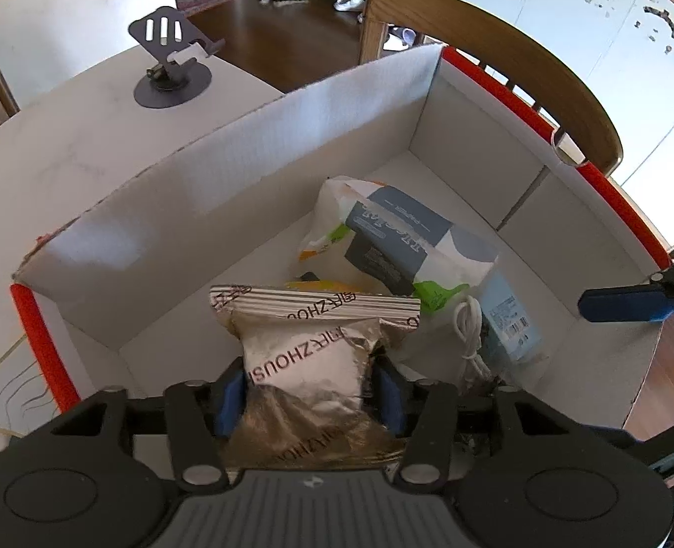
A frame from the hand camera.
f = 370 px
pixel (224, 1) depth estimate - 71.1 inches
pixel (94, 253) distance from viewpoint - 5.5 inches
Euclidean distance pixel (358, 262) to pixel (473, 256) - 2.5 inches
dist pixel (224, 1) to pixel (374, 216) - 96.3 inches
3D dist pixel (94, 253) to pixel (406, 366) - 7.1 inches
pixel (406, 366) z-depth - 8.6 inches
